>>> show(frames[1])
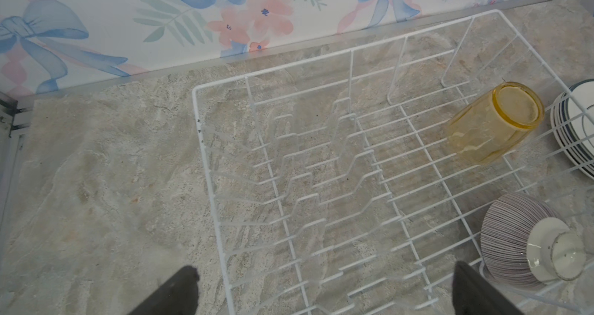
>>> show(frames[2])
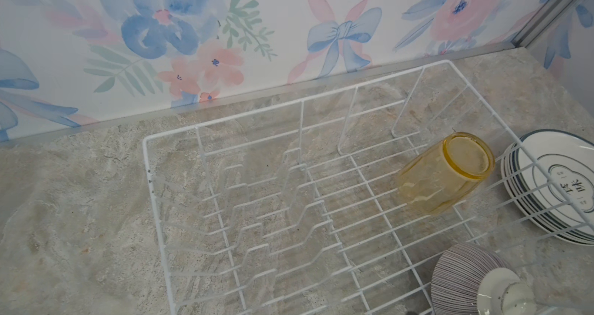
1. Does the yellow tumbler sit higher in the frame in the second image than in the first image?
no
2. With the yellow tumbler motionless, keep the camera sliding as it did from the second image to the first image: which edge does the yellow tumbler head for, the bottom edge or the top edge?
the top edge
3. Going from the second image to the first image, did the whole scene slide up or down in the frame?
up
